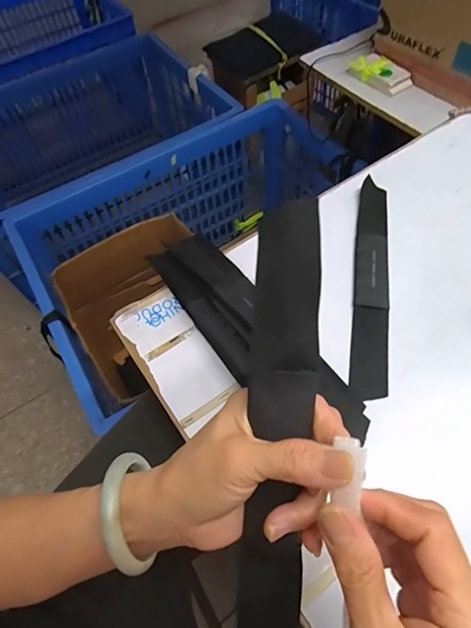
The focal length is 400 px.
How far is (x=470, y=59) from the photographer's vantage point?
0.683m

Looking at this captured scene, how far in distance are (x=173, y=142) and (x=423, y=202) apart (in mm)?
758

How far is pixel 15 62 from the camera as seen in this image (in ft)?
4.513

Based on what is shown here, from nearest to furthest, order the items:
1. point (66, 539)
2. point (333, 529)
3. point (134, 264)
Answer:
point (333, 529), point (66, 539), point (134, 264)

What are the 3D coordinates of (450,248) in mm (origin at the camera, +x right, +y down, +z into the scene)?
(262, -79, 483)

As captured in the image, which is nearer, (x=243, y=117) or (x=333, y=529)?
(x=333, y=529)

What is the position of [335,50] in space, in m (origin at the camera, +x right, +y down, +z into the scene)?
(0.218, -0.573, 0.863)

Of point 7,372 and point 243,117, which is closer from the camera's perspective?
point 243,117

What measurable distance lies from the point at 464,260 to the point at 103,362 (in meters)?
1.022

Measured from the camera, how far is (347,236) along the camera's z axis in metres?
0.496

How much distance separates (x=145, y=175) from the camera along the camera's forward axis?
106.5 centimetres

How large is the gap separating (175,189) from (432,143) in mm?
768

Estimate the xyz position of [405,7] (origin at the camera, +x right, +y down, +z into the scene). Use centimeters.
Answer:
(31.1, -55.9, 72.4)

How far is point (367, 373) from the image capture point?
0.409 meters

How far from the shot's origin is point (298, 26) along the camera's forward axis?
1.456 metres

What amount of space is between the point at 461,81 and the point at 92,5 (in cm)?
153.1

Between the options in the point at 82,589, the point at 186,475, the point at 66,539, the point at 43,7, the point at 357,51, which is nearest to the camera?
the point at 186,475

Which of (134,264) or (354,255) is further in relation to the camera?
(134,264)

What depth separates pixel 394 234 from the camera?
49.6 centimetres

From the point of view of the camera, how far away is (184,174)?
1147 mm

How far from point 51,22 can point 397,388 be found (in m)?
2.232

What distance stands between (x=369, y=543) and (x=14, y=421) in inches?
49.07

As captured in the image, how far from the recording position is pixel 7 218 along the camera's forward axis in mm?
952
